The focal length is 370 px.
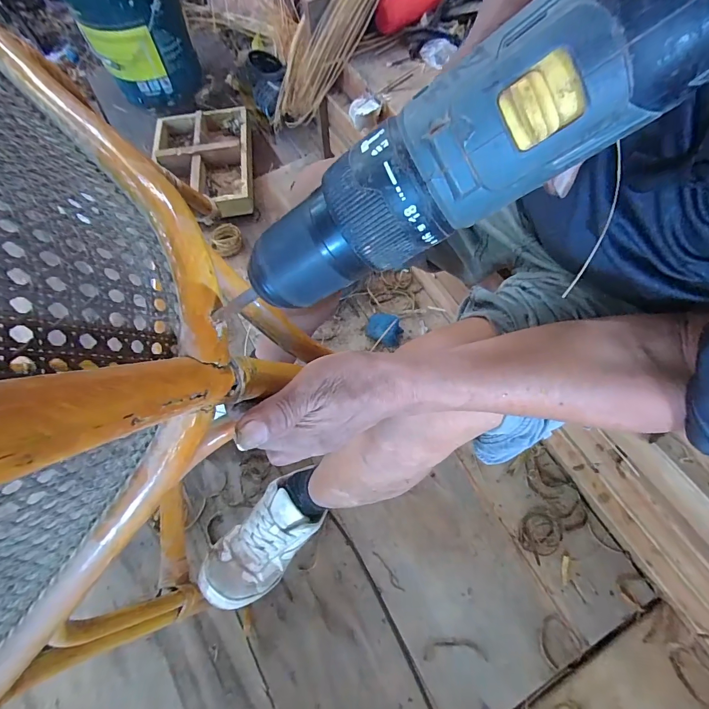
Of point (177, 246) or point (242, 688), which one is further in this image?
point (242, 688)

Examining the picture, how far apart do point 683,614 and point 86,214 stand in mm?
900

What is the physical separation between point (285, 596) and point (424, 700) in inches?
10.30

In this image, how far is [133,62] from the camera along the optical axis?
1.031 metres

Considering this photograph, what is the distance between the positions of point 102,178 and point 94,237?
84mm

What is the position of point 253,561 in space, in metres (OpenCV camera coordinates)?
(-0.145, 0.298, 0.537)

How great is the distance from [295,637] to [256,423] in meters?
0.564

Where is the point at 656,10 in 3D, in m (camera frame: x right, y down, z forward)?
(0.078, -0.089, 0.096)

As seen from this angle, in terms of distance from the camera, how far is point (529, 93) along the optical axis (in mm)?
106

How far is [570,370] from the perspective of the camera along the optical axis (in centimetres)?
25.5

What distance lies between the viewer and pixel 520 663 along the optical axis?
1.907 ft

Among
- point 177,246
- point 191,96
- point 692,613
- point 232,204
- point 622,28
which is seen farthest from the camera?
point 191,96

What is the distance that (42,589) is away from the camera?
0.245 meters

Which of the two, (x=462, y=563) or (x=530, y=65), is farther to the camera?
(x=462, y=563)

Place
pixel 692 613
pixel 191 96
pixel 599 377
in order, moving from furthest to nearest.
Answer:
pixel 191 96 > pixel 692 613 > pixel 599 377

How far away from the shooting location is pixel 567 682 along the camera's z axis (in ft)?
1.888

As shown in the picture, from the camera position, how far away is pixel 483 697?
0.569 metres

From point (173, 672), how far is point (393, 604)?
1.185 feet

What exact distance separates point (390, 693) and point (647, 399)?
2.013ft

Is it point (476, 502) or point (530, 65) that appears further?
point (476, 502)

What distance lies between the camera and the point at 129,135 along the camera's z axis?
1195mm

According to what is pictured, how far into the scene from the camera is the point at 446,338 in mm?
330

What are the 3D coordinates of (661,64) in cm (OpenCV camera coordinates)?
(8.5, -8.1, 10.4)
